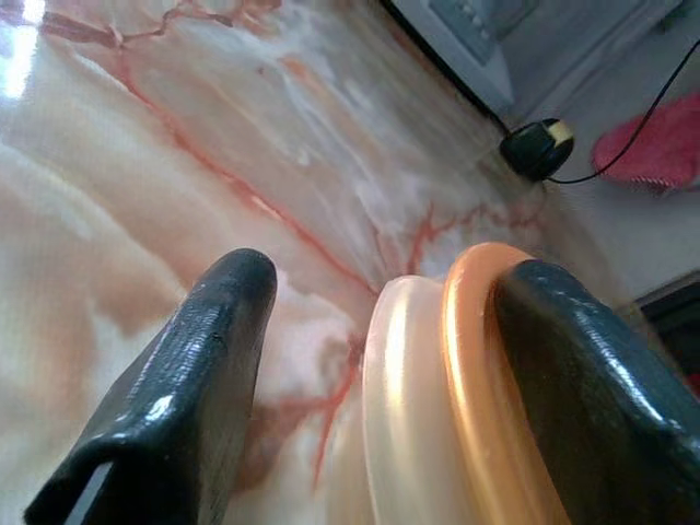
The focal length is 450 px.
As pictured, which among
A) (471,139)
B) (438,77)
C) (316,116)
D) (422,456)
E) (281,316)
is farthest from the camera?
(438,77)

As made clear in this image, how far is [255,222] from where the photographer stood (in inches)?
6.30

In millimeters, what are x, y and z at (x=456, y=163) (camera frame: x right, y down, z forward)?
(88, -86, 381)

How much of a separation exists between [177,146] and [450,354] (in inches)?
4.75

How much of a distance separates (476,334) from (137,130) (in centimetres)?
12.4

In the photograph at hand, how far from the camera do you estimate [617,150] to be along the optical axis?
68.4 cm

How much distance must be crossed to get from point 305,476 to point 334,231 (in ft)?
0.340

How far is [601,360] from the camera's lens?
0.209ft

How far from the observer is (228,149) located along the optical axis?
0.173 m

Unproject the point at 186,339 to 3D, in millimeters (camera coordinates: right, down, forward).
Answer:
(-25, 11, 65)

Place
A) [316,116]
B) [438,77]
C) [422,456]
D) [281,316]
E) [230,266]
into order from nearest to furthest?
[422,456] < [230,266] < [281,316] < [316,116] < [438,77]

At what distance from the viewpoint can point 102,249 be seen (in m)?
0.113

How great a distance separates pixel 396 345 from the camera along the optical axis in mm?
93

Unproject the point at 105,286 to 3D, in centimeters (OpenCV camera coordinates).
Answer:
(-6.1, 0.6, 10.8)

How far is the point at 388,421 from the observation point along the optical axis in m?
0.080

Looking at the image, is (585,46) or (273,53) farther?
(585,46)

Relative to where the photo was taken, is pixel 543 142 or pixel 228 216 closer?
pixel 228 216

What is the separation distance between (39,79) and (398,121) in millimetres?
246

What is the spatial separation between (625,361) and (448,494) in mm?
36

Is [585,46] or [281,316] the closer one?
[281,316]

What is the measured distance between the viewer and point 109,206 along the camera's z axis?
0.121 m

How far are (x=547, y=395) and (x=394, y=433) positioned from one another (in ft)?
0.092

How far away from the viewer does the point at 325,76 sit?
28.5 centimetres
